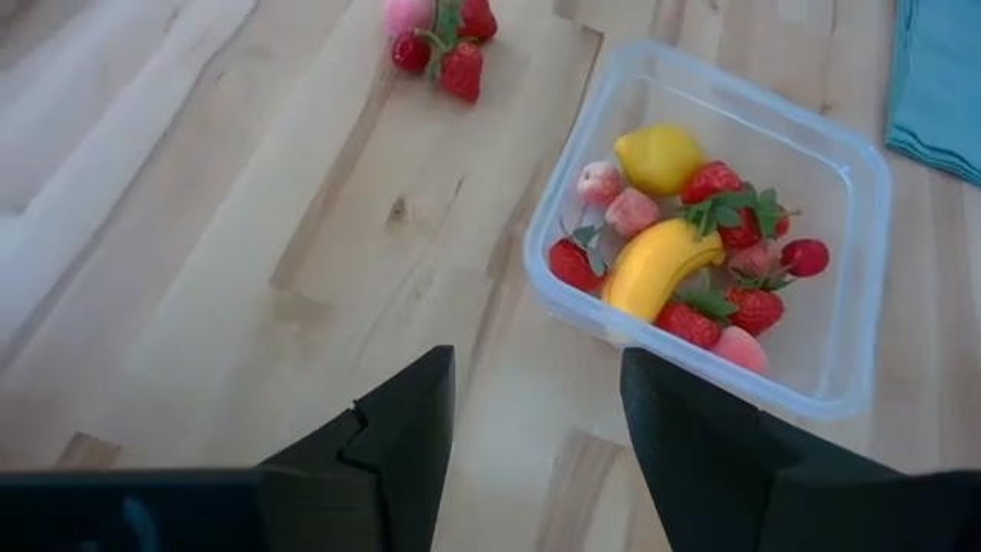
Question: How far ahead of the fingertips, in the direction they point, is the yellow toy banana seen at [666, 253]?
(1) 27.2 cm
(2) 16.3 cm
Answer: (2)

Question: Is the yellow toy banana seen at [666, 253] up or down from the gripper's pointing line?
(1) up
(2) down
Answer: (2)

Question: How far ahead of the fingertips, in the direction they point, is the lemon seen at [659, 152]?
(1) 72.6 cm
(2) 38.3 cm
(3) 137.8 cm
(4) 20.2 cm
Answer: (4)

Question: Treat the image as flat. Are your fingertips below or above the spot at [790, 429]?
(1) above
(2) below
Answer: (1)

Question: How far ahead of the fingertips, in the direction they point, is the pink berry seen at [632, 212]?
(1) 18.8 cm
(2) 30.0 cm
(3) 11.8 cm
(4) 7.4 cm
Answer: (1)

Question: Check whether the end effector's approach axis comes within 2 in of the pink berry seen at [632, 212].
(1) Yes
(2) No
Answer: (2)

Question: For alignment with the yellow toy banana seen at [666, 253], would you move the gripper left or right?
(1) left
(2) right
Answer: (2)

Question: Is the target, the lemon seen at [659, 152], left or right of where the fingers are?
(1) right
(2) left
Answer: (1)

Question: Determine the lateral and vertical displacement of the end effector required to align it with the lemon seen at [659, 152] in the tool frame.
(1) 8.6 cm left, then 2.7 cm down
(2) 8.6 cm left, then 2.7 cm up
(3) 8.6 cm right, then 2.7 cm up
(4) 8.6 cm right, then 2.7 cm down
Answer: (3)

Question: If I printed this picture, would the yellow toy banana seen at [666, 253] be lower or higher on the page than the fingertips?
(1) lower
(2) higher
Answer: (2)

